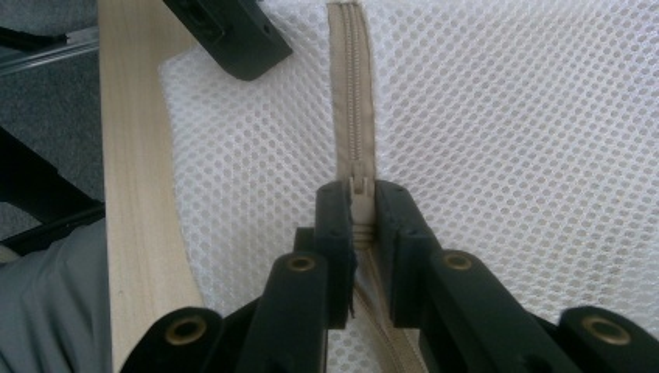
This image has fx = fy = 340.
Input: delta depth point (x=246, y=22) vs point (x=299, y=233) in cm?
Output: 3.1
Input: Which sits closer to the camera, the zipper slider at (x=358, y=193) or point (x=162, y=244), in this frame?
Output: zipper slider at (x=358, y=193)
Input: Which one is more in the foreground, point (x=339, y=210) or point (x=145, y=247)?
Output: point (x=339, y=210)
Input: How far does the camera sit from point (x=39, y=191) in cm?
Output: 31.5
